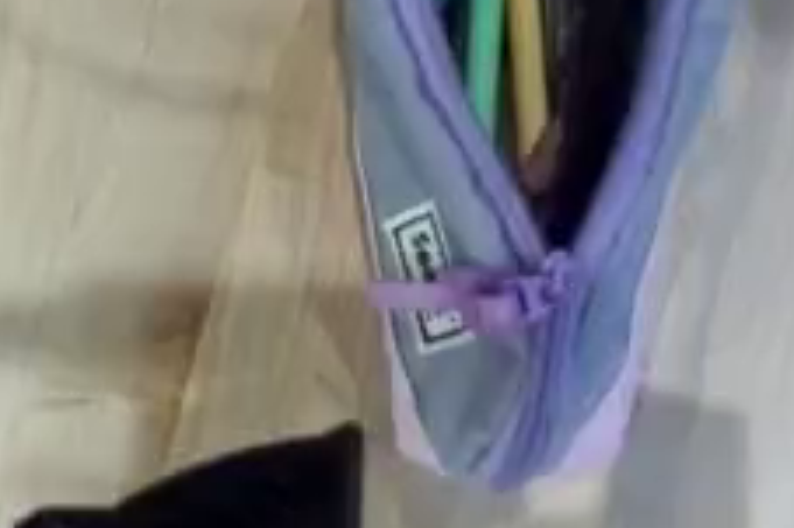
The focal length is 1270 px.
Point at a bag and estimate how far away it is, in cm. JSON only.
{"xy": [512, 302], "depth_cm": 31.7}
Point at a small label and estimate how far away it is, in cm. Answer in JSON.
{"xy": [414, 229], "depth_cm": 33.8}
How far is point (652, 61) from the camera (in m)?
0.330
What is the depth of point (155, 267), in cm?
39.9
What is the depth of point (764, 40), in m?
0.414
